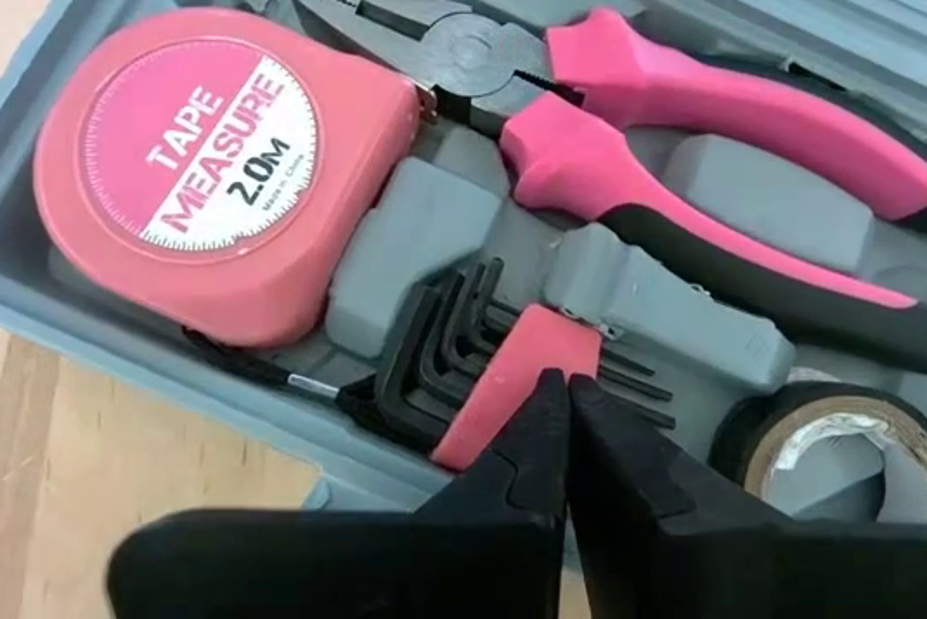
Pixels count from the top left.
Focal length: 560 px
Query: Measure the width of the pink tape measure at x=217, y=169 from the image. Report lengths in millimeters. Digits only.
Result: 55
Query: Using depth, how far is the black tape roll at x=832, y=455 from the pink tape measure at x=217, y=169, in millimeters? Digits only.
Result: 121
